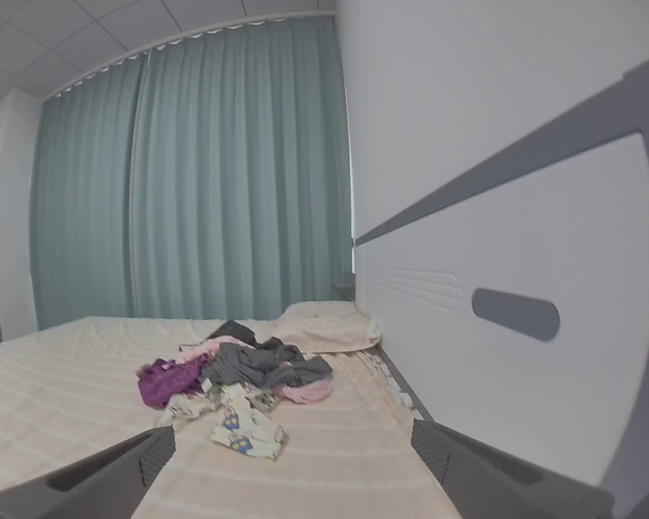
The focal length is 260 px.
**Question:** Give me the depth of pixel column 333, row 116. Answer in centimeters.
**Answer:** About 182.8 cm from the camera.

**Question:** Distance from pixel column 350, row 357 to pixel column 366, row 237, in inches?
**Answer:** About 21.9 in, straight-line.

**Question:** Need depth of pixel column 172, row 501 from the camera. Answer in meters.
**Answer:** Looks like 0.218 m.

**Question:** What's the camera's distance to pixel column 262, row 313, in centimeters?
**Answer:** The camera is 177.4 cm from pixel column 262, row 313.

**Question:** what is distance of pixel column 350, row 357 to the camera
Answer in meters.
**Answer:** Roughly 0.858 m from the viewpoint.

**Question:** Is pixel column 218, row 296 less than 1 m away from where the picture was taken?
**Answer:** nope

